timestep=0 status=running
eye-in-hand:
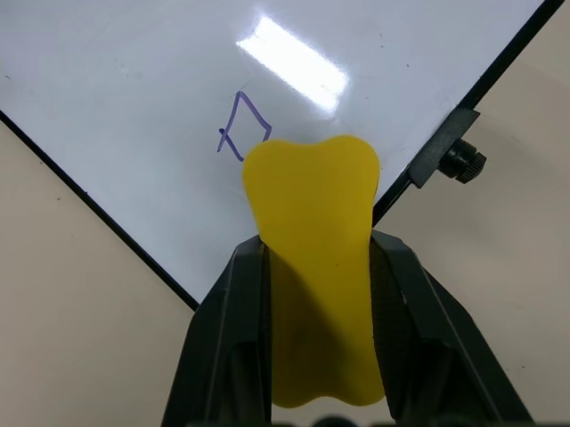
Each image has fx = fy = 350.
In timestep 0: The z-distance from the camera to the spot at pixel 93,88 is 18 centimetres.
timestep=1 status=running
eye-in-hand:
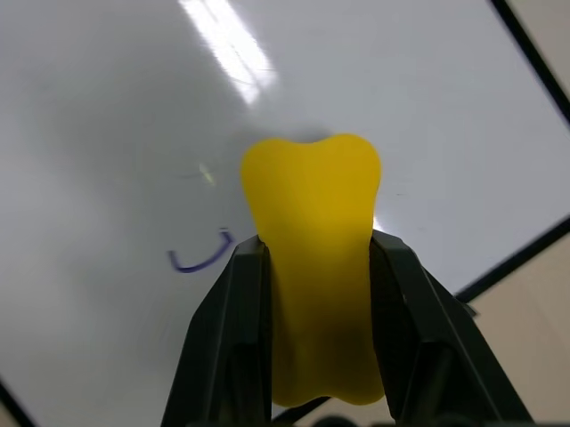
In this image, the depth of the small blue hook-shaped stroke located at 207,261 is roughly 11 centimetres.
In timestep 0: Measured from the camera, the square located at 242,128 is 16 centimetres away.
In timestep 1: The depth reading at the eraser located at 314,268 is 9 centimetres.
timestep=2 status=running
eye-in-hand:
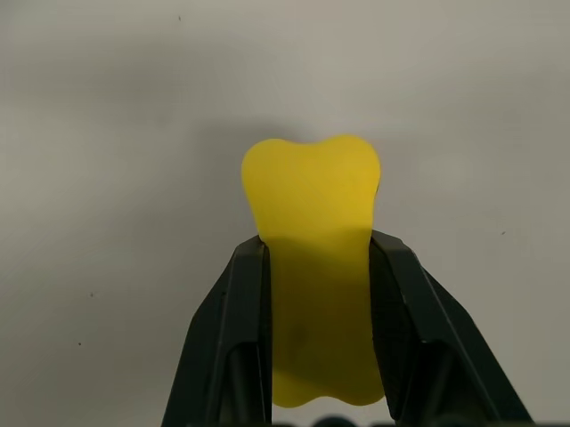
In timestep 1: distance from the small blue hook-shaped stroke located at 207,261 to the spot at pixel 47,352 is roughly 6 centimetres
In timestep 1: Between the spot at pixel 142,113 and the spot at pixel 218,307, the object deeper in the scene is the spot at pixel 142,113.
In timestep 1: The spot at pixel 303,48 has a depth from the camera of 11 centimetres.
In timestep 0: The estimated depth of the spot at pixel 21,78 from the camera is 19 centimetres.
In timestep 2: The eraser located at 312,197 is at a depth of 9 centimetres.
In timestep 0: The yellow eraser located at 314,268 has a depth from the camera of 9 centimetres.
